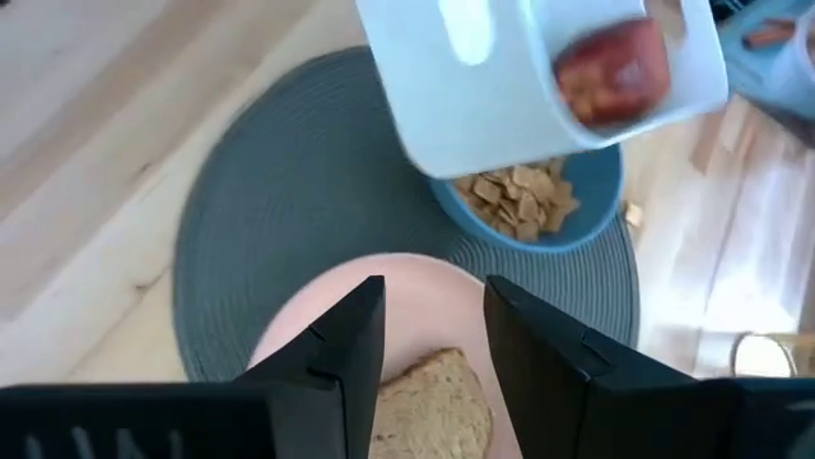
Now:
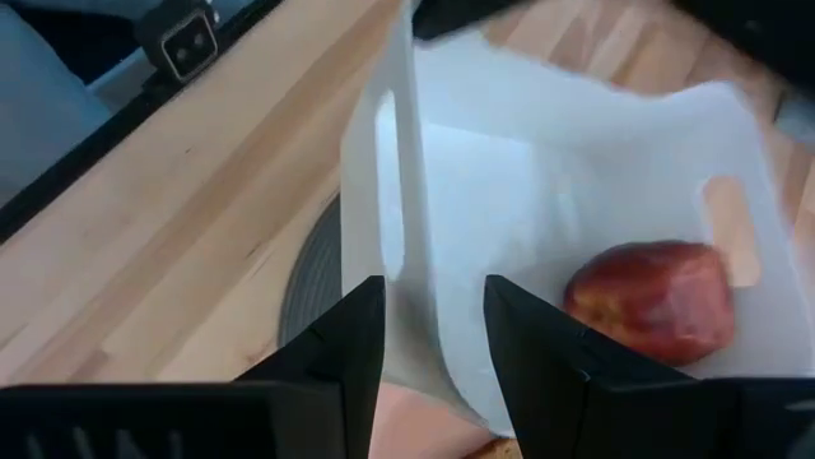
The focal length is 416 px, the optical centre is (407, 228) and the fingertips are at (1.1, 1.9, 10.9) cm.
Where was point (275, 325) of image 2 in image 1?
[171, 252]
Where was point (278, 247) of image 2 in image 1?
[173, 168]
